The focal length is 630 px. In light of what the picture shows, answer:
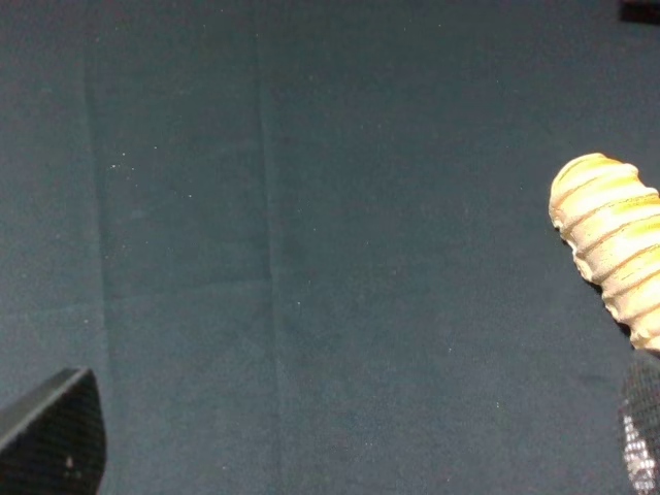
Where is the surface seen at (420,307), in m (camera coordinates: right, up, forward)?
(0.056, -0.039, 0.387)

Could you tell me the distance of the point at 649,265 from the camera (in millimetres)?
360

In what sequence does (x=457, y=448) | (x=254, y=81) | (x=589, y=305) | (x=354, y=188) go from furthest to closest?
(x=254, y=81)
(x=354, y=188)
(x=589, y=305)
(x=457, y=448)

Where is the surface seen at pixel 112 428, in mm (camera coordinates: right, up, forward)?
(-120, -102, 350)

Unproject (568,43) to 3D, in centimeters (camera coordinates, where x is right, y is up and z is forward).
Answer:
(19.1, 16.0, 50.6)

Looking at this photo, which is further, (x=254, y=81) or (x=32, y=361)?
(x=254, y=81)

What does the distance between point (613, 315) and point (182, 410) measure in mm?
259

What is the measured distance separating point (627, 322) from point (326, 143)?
9.02 inches

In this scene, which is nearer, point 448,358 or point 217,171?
point 448,358

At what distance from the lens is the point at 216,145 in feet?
1.495

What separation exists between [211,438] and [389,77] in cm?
29.8

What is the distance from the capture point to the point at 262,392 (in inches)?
14.18

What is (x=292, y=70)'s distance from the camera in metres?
0.496

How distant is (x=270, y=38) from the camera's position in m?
0.514

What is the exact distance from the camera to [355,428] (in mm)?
349

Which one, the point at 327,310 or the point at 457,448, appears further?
the point at 327,310

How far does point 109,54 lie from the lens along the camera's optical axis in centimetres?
50.6

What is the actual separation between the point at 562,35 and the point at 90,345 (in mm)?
424

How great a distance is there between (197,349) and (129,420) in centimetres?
5.3

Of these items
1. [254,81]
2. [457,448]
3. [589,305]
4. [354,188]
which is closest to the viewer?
[457,448]

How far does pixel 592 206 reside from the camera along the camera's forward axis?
384 millimetres

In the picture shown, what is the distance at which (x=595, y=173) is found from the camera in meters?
0.394

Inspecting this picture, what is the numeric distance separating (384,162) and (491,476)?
21.8 centimetres
